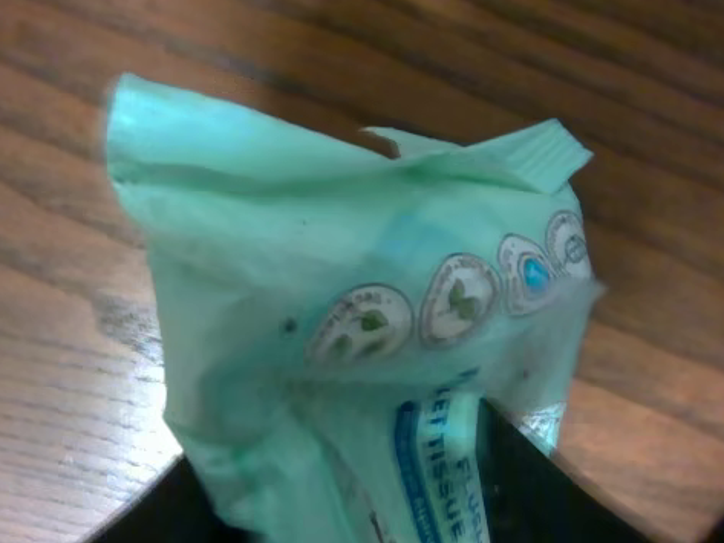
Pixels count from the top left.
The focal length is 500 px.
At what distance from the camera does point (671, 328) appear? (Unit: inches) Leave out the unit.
4.4
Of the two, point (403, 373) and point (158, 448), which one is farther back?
point (158, 448)
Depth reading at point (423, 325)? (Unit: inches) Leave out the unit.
3.6
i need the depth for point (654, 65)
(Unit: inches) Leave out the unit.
3.7
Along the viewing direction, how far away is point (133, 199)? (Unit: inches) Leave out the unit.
3.7
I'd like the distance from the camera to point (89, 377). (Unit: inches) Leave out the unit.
4.2
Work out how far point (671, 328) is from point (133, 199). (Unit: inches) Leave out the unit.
4.6
